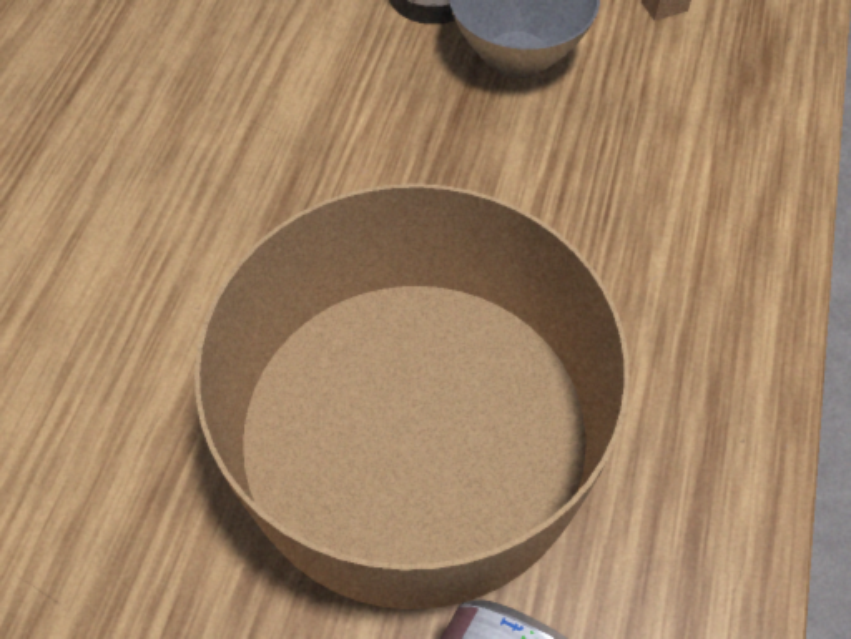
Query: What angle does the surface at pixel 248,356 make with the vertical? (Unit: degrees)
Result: about 5°
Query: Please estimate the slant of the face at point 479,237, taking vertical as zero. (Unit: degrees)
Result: about 3°
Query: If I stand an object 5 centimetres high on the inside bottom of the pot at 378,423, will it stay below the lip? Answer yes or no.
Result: yes
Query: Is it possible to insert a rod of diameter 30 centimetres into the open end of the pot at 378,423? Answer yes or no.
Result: no
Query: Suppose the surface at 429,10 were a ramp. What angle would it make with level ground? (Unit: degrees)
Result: about 89°
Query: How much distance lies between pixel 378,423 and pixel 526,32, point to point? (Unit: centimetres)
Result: about 28 centimetres
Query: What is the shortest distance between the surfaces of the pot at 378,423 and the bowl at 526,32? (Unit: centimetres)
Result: about 13 centimetres
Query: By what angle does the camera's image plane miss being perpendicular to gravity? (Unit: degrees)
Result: about 30°
